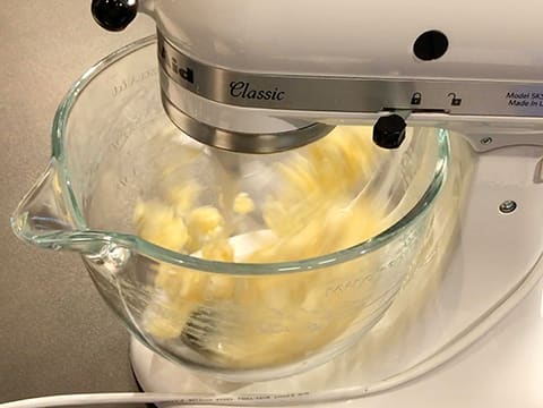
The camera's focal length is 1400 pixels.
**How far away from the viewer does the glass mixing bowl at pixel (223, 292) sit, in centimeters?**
78.2

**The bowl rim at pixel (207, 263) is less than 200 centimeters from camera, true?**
yes

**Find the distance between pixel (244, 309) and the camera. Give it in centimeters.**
79.9

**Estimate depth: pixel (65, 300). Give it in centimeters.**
94.5

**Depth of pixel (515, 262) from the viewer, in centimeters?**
82.1

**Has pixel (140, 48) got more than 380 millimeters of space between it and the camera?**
yes

